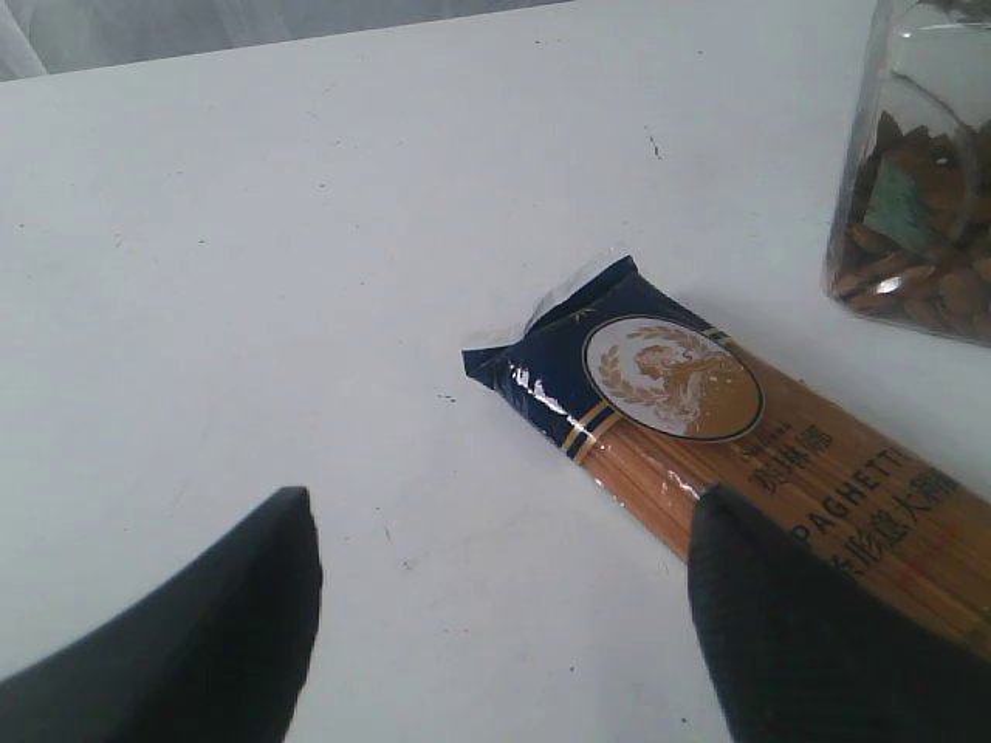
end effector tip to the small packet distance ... 16.8 cm
